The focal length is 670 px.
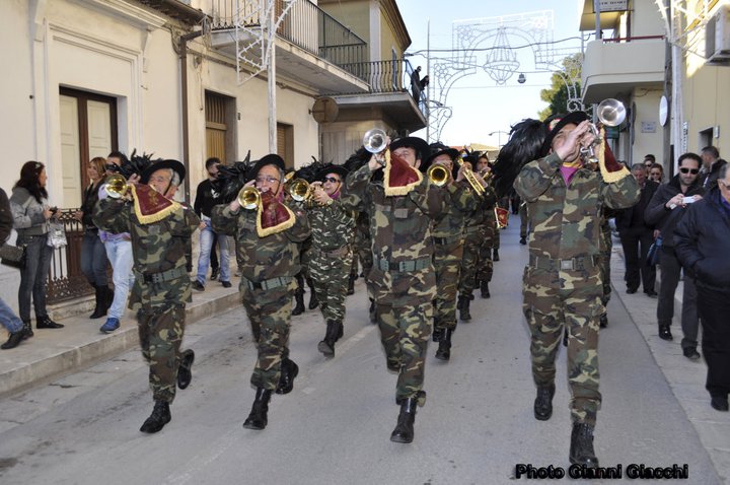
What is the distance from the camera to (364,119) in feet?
73.3

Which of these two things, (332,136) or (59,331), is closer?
(59,331)

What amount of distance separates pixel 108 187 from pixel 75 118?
5561 millimetres

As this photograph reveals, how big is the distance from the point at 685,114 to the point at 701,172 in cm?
891

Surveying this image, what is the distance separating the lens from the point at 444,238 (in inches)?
254

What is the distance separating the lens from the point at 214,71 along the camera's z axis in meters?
12.9

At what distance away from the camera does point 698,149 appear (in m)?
14.2

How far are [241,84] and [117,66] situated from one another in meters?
3.33

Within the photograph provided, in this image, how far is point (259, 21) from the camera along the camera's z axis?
41.7 ft

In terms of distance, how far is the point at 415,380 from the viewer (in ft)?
14.5

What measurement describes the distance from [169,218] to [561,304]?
2.78 m

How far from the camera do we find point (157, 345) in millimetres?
4699

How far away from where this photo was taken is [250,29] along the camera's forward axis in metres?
12.3

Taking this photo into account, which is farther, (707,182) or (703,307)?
(707,182)

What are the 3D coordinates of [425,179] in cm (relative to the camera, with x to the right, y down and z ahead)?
(42, -45, 470)

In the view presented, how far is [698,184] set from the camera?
6699 millimetres

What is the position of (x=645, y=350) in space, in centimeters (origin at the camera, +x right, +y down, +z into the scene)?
(275, 106, 656)

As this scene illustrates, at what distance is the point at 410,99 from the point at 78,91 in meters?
13.7

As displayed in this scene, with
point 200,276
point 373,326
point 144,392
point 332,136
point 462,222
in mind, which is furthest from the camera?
point 332,136

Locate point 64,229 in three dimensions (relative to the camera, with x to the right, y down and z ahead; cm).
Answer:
(-359, -15, 799)

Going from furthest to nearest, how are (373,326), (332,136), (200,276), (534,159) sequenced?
(332,136)
(200,276)
(373,326)
(534,159)

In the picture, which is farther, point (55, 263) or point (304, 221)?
point (55, 263)

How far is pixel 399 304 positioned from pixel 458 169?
98.8 inches
